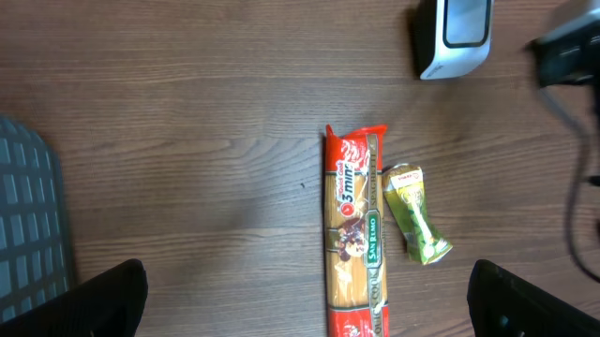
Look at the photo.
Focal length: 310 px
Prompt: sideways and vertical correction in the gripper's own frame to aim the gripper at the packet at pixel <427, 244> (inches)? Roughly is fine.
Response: Right by 7 inches, then down by 8 inches.

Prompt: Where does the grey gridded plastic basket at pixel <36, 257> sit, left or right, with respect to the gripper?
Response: Left.

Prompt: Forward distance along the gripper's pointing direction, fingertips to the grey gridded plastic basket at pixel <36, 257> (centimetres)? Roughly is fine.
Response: 15 centimetres.

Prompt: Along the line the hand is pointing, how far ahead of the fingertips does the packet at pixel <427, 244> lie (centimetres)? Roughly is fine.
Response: 24 centimetres.

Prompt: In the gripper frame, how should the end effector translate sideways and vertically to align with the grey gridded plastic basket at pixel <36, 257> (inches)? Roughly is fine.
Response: Left by 10 inches, then down by 5 inches.

